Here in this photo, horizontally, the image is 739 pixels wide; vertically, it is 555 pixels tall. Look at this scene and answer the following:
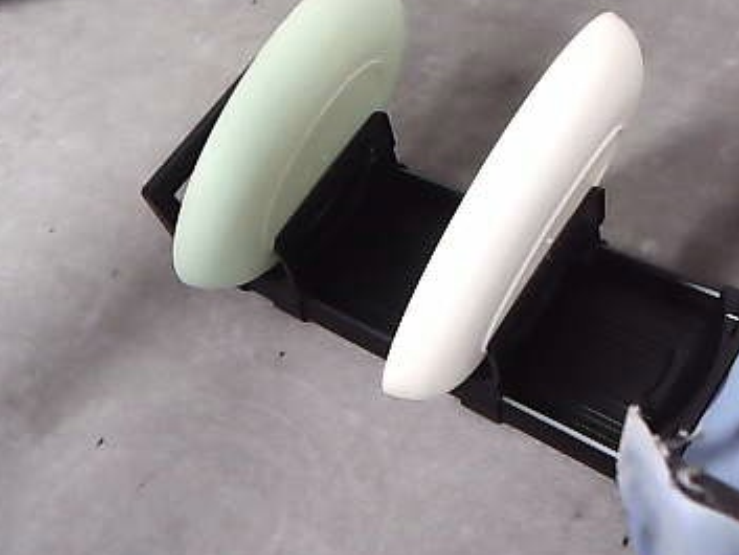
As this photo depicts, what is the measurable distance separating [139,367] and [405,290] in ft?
0.564

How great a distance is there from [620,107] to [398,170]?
207mm

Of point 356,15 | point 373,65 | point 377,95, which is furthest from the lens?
point 377,95

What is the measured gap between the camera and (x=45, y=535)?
52.8 centimetres

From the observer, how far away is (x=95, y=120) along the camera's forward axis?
0.711 m

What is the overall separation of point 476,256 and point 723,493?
0.241m

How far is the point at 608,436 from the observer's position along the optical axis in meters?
0.478

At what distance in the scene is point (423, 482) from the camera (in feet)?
1.624

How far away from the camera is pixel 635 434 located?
0.489 ft

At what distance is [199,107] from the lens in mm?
690

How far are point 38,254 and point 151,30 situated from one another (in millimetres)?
217

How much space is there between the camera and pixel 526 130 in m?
0.351

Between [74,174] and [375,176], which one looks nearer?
[375,176]

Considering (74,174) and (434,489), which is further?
(74,174)

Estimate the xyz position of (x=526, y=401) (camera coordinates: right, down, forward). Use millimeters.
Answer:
(81, 64, 495)

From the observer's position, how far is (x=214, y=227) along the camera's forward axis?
0.451 m

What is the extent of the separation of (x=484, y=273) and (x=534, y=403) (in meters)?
0.155

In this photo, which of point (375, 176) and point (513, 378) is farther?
point (375, 176)

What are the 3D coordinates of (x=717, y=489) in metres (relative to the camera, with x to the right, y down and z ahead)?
(0.042, 0.025, 0.117)

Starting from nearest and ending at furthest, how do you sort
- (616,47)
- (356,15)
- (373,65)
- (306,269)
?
(616,47), (356,15), (373,65), (306,269)

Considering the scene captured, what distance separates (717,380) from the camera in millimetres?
455

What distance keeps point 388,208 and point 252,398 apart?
0.146 metres

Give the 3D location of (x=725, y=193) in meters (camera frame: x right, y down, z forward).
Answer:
(0.198, -0.047, 0.546)
